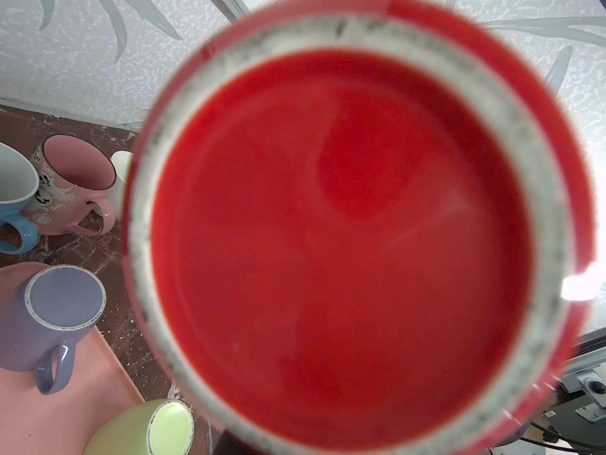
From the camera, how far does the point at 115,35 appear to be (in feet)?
1.51

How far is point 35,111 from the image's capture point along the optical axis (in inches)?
17.63

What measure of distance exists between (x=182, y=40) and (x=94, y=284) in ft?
1.74

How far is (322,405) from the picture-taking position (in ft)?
0.21

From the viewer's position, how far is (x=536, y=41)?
557mm

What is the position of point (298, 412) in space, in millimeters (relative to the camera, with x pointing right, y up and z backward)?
(-1, -45, -66)

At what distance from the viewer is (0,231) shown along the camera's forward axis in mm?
312

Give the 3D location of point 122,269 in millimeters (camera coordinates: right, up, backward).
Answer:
(-314, -67, -425)

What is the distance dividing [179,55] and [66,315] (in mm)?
572

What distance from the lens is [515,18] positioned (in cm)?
55.9

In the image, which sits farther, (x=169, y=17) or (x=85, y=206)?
(x=169, y=17)

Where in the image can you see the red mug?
(340, 236)

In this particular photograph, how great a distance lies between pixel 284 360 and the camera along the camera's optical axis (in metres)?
0.07

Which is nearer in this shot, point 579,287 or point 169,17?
point 579,287

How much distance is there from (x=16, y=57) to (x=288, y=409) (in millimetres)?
641

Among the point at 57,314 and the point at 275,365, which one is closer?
the point at 275,365

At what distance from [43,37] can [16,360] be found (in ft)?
1.50

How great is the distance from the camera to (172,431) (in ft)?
0.89
